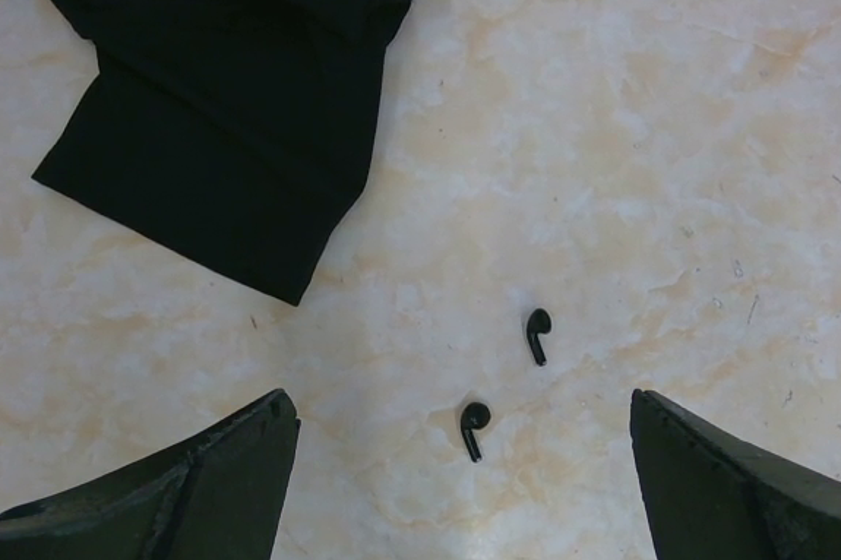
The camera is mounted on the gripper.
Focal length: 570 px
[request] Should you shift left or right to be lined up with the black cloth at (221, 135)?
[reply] Left
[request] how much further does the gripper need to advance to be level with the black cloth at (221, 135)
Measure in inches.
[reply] ~8.6 in
